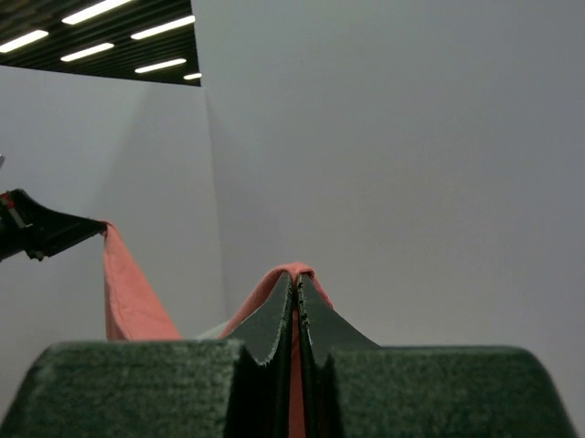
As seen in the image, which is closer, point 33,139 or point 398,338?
point 33,139

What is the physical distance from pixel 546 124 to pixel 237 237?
0.902 m

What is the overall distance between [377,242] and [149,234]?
0.658m

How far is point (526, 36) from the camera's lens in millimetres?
691

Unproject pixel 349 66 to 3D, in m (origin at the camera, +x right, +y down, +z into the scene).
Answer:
(0.123, -0.393, 0.886)

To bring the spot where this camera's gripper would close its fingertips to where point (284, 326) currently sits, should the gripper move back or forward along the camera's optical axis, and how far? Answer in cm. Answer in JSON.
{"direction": "back", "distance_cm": 5.9}

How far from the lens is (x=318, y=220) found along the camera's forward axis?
40.57 inches

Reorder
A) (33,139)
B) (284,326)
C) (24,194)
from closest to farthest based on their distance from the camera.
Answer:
1. (284,326)
2. (24,194)
3. (33,139)

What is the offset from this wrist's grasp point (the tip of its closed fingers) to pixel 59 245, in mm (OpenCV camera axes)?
(-338, 11, 353)

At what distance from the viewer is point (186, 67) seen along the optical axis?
13.878 ft

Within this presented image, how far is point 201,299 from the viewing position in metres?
1.255

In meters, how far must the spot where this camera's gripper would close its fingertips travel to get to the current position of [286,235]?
0.957

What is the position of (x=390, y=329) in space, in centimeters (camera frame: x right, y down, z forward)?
(25.0, 29.0, 98.6)

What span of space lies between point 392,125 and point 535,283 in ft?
1.562

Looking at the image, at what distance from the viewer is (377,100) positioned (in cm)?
87.0

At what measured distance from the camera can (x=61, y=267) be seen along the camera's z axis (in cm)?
85.6

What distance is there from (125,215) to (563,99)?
1.059m

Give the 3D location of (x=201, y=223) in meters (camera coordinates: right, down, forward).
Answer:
(-0.334, -0.006, 1.221)

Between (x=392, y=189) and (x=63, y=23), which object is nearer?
(x=392, y=189)

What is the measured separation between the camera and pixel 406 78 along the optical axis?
82.4 centimetres

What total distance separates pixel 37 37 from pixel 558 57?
198.86 inches

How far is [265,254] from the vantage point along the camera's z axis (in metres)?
1.168

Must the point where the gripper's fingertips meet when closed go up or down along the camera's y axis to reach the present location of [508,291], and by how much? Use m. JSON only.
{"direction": "down", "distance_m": 0.134}

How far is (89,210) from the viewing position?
914 millimetres

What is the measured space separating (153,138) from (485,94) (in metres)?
0.868

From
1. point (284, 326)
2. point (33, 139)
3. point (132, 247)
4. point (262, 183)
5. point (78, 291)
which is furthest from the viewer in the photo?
point (262, 183)

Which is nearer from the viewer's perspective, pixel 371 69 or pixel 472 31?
pixel 472 31
